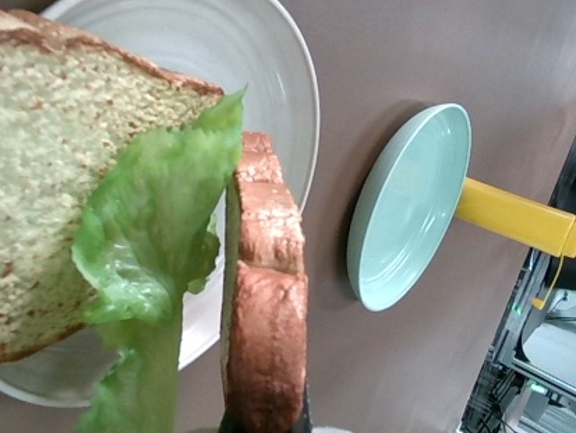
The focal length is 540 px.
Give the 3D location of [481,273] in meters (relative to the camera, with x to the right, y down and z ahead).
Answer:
(0.346, 0.101, 0.956)

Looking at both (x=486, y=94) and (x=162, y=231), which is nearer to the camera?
(x=162, y=231)

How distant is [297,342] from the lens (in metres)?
0.127

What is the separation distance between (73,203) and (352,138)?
0.252 metres

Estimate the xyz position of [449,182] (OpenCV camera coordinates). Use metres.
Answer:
(0.165, -0.035, 0.544)

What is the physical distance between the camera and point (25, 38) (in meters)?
0.138

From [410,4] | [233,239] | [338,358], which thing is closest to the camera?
[233,239]

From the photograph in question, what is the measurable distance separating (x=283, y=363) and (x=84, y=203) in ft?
0.312

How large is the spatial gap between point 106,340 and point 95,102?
0.255ft

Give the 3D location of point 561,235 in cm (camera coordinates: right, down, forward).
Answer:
(27.5, 1.9, 53.3)

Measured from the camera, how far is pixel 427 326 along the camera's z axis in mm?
777

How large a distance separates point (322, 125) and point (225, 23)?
0.432 ft

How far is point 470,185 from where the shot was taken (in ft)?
1.911

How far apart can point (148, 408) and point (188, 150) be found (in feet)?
0.289

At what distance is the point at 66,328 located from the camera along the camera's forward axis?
0.663 ft

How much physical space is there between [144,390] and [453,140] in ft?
1.332

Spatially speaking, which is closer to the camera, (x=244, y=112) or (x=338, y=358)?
(x=244, y=112)

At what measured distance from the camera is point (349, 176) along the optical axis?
16.28 inches

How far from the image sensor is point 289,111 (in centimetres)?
29.1

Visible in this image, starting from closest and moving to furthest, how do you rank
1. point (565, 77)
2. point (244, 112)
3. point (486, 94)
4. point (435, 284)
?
1. point (244, 112)
2. point (486, 94)
3. point (435, 284)
4. point (565, 77)

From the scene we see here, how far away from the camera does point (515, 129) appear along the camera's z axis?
760 mm

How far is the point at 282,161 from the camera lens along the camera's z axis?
30.5 centimetres

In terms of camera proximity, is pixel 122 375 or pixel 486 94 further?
pixel 486 94
